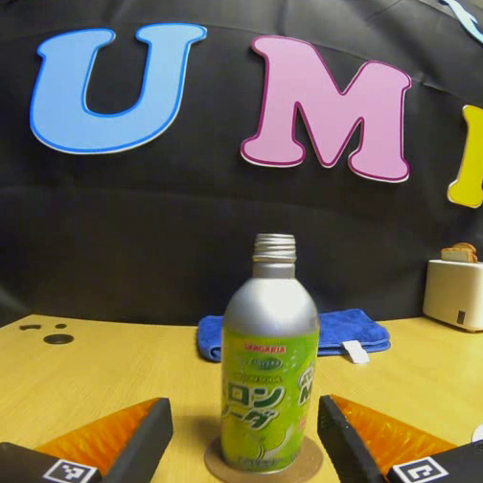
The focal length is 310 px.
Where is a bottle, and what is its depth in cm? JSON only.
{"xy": [269, 361], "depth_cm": 15.5}
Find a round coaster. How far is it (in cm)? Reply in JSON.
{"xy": [264, 476], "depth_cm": 16.2}
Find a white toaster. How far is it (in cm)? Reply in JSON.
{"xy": [466, 294], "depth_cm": 50.5}
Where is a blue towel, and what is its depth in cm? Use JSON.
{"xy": [341, 333], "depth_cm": 46.8}
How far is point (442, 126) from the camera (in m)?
0.501
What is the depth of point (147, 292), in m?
0.489
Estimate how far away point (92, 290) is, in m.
0.471
